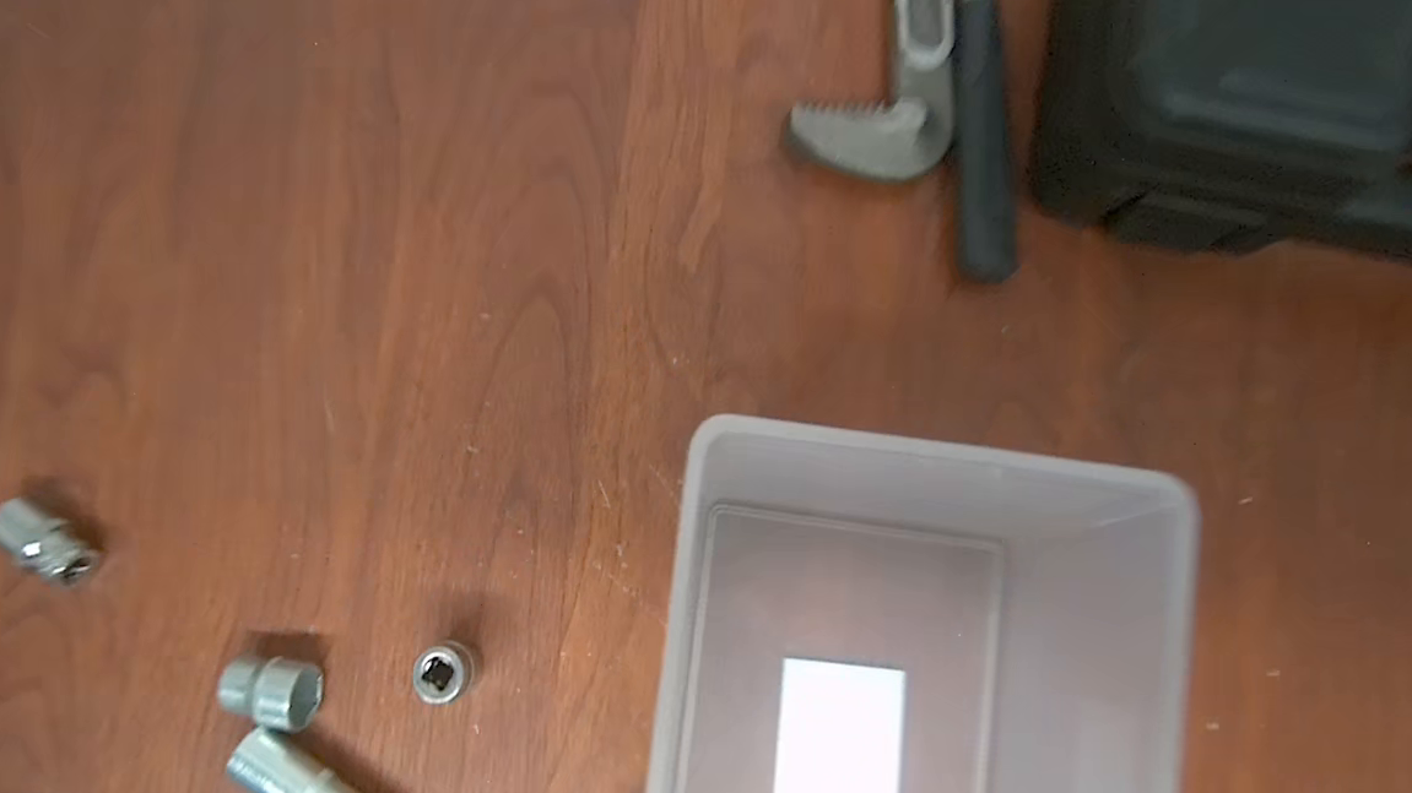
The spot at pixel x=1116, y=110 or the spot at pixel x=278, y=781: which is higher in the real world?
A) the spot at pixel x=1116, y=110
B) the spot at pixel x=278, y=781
A

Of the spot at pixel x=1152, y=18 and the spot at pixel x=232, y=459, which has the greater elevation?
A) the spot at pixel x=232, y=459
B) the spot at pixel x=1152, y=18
B

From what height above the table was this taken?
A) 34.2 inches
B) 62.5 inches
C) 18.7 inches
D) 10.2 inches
D

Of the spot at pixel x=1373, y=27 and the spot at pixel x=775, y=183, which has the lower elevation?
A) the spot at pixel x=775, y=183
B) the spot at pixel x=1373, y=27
A

